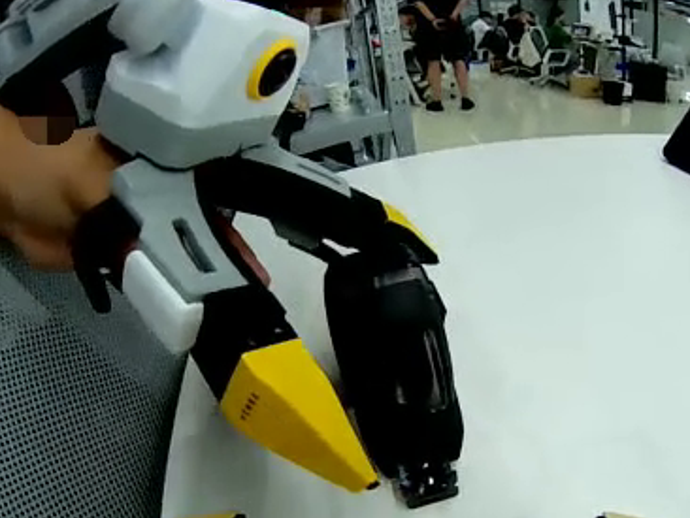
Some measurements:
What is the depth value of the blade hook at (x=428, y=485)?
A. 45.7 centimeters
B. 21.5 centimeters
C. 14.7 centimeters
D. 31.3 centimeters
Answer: C. 14.7 centimeters
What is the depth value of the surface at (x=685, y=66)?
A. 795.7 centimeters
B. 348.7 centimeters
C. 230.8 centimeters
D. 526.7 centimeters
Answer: B. 348.7 centimeters
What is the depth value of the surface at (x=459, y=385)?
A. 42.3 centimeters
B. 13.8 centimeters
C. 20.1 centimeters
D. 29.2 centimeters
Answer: C. 20.1 centimeters
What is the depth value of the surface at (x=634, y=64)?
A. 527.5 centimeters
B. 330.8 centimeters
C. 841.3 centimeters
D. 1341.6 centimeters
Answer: B. 330.8 centimeters
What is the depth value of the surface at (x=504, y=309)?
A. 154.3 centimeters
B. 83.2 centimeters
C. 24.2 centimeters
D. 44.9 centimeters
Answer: C. 24.2 centimeters
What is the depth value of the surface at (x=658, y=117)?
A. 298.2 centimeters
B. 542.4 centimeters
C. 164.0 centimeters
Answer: A. 298.2 centimeters
